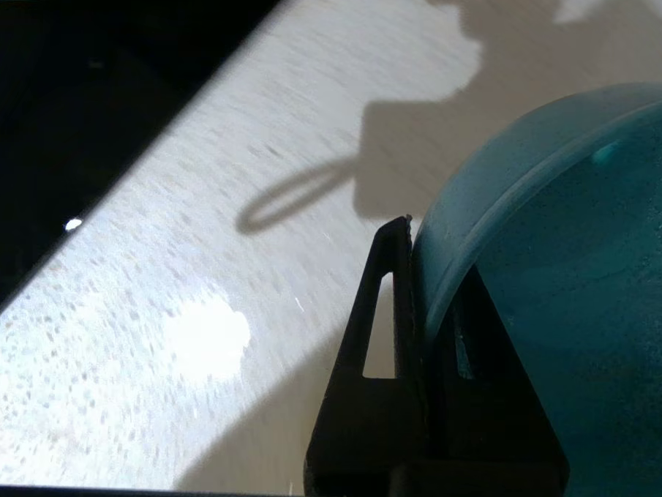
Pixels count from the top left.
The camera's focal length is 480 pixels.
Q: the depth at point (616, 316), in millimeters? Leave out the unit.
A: 157
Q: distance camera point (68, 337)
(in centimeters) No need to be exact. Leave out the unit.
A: 27
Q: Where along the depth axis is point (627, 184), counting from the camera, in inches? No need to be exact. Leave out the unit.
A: 5
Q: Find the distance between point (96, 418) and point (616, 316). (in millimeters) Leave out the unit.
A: 270
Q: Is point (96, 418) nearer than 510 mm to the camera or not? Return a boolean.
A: True
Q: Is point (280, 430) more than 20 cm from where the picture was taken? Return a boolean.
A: True
